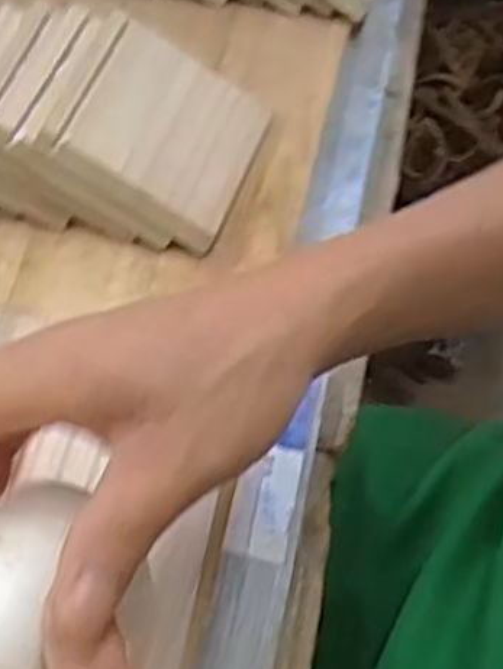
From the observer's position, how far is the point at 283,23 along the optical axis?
54.9 cm

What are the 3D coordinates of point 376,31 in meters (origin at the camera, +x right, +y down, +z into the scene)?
(0.070, -0.172, 0.557)

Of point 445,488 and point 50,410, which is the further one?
point 445,488

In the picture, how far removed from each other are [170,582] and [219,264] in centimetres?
15.9

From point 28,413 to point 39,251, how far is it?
8.45 inches

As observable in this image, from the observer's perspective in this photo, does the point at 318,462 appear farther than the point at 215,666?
Yes

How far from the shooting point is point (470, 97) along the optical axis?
134.9 centimetres

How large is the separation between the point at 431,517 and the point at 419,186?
2.902 ft

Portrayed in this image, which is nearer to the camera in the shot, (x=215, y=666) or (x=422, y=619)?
(x=215, y=666)

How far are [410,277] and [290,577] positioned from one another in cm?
16.2

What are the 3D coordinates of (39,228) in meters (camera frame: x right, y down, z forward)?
(-0.104, -0.052, 0.467)

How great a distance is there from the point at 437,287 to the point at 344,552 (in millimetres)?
193

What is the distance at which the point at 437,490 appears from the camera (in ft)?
1.56

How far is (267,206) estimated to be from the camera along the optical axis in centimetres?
48.4

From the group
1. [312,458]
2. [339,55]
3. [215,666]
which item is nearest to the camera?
[215,666]

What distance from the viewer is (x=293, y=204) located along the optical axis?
48.8 cm

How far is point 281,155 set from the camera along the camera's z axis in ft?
1.63

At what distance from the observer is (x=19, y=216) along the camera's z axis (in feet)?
1.53

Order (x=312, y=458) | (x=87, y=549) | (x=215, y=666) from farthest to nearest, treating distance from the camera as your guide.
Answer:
1. (x=312, y=458)
2. (x=215, y=666)
3. (x=87, y=549)

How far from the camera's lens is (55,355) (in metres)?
0.26

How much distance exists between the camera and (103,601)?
0.797 ft

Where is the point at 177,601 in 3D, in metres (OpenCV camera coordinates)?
(-0.031, 0.112, 0.390)

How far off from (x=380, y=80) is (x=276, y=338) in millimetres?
308
